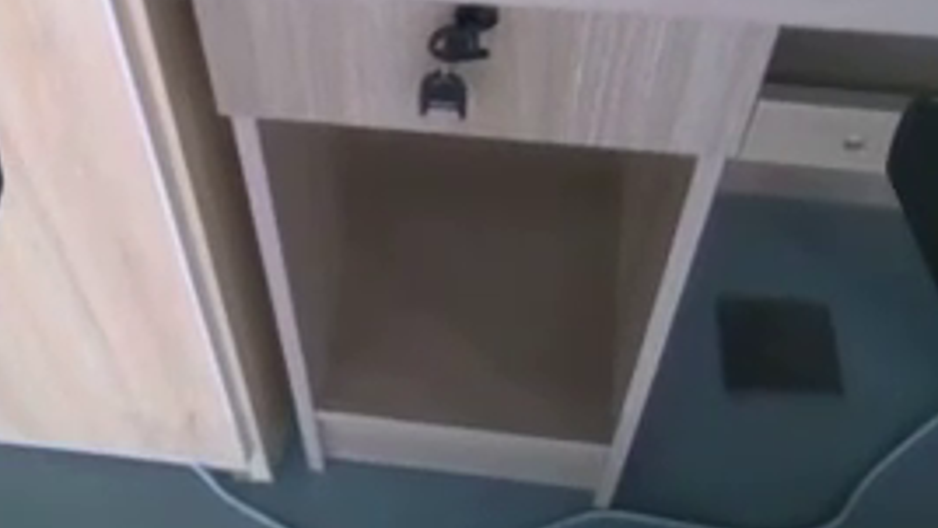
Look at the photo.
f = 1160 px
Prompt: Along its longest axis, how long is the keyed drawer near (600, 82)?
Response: Approx. 10.9 in.

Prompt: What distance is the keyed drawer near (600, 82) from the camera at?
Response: Approx. 23.9 in.

